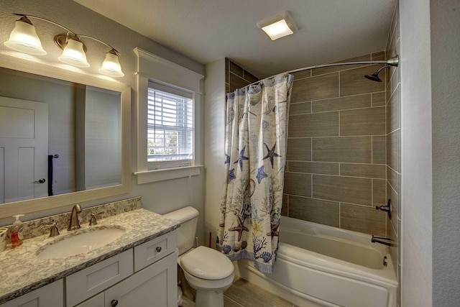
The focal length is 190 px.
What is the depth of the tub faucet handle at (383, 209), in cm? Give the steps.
Edges: (389, 199), (389, 219)
Real size ≈ 17.7 cm
Size in the image = 219 - 199 = 20 px
Depth = focal length × real size / size in the image = 190 × 17.7 / 20 = 168.2 cm
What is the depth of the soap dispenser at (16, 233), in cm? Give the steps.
Edges: (18, 214), (15, 247)
Real size ≈ 17.7 cm
Size in the image = √((18 - 15)² + (247 - 214)²) = 33 px
Depth = focal length × real size / size in the image = 190 × 17.7 / 33 = 101.9 cm
